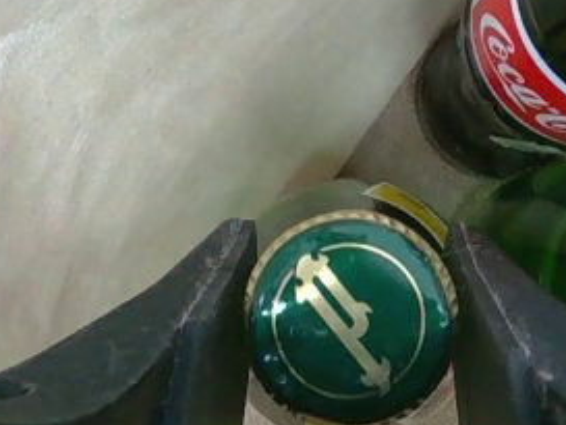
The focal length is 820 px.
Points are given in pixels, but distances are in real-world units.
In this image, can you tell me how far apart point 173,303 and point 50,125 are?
0.170 feet

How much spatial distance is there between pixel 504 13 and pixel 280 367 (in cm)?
8.5

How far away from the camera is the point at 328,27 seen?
0.659 ft

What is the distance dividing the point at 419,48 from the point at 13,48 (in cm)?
16.6

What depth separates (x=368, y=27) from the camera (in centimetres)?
21.9

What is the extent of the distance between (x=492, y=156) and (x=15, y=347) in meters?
0.146

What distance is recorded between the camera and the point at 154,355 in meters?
0.088

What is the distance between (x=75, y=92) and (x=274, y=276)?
0.168ft

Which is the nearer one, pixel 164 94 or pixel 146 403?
pixel 146 403

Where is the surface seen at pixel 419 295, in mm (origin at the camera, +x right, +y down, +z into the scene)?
(20, 12, 120)

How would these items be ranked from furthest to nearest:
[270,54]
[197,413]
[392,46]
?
[392,46], [270,54], [197,413]

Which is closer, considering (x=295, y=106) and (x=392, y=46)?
(x=295, y=106)

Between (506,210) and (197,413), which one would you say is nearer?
(197,413)

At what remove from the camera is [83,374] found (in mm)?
84

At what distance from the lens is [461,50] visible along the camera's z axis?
201 mm

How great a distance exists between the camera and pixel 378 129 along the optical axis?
0.290 metres

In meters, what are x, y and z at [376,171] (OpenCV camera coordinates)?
(0.034, -0.015, 0.291)

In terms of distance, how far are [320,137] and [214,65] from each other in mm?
83

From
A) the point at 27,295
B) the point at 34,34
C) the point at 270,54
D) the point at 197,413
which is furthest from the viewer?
the point at 270,54

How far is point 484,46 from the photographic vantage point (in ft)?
0.573

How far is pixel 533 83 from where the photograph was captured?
160 millimetres

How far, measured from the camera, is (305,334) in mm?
120

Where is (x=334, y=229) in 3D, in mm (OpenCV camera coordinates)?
(8, 2, 122)
